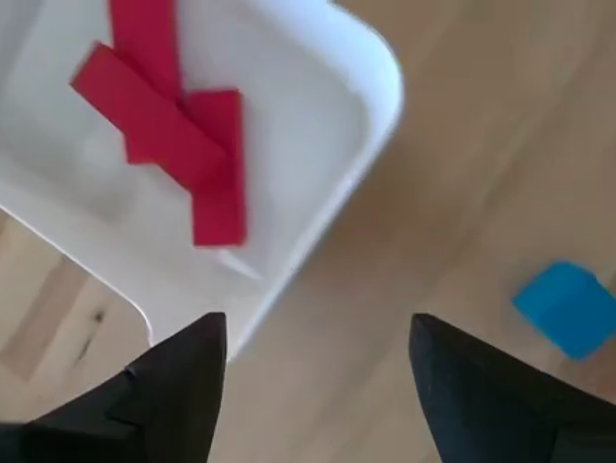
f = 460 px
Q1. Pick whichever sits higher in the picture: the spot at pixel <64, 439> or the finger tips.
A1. the finger tips

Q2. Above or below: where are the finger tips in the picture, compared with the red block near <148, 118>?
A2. below

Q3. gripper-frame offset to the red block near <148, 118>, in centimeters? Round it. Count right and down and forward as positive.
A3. [-7, -4, 12]

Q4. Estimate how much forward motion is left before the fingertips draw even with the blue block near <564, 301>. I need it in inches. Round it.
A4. 3

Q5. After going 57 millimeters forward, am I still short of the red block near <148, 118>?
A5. yes

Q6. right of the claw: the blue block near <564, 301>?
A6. yes

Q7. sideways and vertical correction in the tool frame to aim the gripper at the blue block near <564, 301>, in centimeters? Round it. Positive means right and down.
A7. [11, 3]

